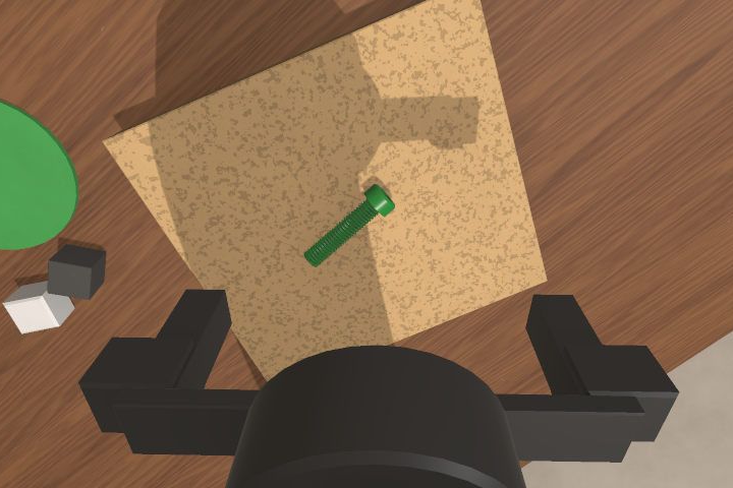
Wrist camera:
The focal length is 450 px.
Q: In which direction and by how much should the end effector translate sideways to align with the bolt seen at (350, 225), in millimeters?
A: 17 mm to the left.
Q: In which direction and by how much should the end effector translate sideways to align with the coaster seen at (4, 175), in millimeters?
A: 217 mm to the left.
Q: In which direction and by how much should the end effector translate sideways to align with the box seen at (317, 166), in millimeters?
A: 36 mm to the left.
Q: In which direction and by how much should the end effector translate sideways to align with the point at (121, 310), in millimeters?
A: 179 mm to the left.
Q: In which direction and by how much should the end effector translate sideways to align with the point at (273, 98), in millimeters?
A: 57 mm to the left.
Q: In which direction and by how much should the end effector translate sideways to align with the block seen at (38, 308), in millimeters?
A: 210 mm to the left.
